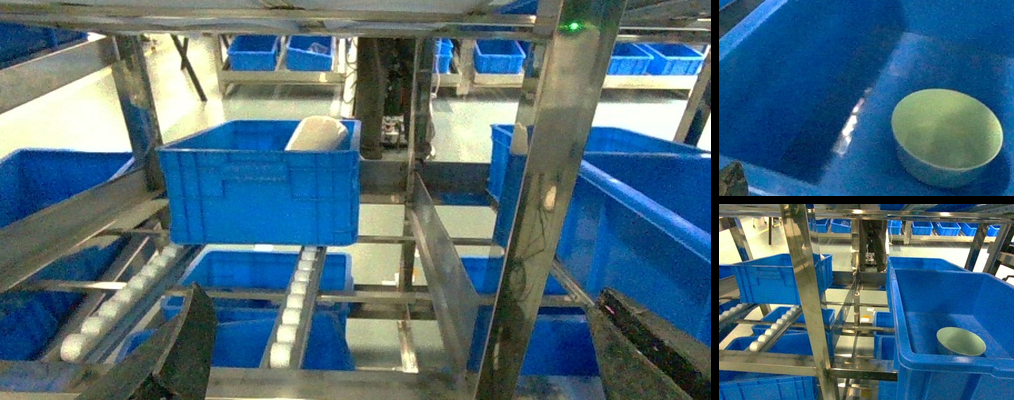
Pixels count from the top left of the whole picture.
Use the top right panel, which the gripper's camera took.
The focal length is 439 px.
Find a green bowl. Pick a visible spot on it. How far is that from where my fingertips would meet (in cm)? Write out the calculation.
Where the fingertips would meet: pixel (929, 181), depth ≈ 10.1 cm
Green bowl: pixel (947, 135), depth ≈ 52.5 cm
Ahead = object depth - fingertip depth = 52.5 - 10.1 = 42.4 cm
Right of the fingertips ≈ 5.8 cm
Down from the fingertips ≈ 4.0 cm
Distance = √(ahead² + right² + down²) = √(42.4² + 5.8² + 4.0²) = 43.0 cm
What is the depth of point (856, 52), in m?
0.655
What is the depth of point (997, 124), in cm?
49.8
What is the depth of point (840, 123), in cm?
53.7
